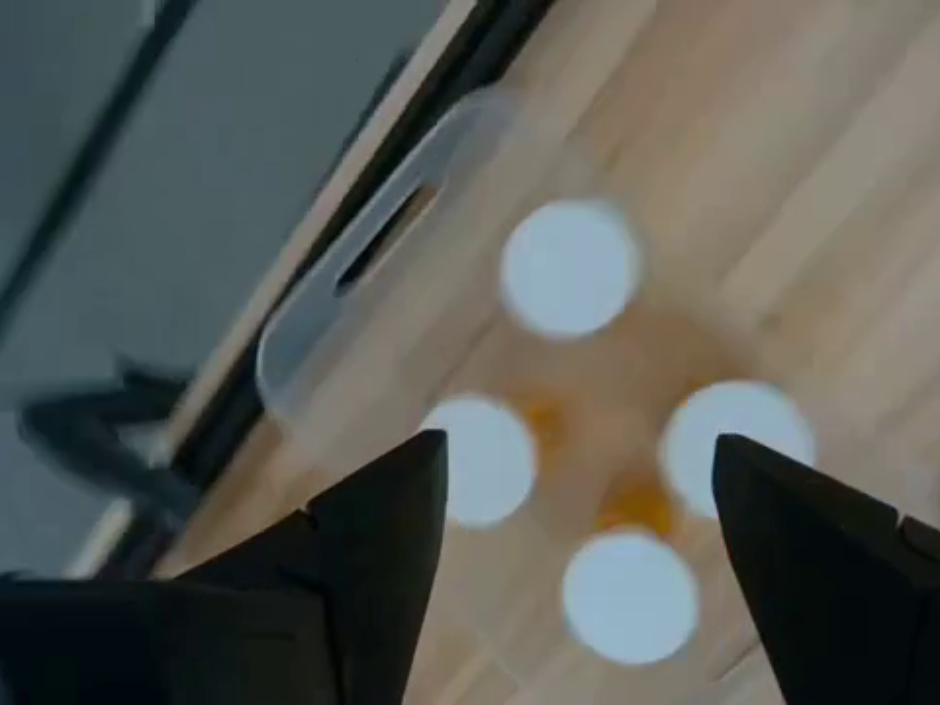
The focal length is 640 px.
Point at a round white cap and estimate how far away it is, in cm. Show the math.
Pixel: (629, 584)
Opposite edges: (563, 598), (698, 598)
Size in pixels = 698 - 563 = 135 px
Real size ≈ 4.4 cm
Depth = focal length × real size / size in pixels = 640 × 4.4 / 135 = 20.9 cm
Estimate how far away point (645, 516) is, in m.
0.267
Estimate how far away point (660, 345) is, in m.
0.271
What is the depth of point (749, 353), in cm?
26.4
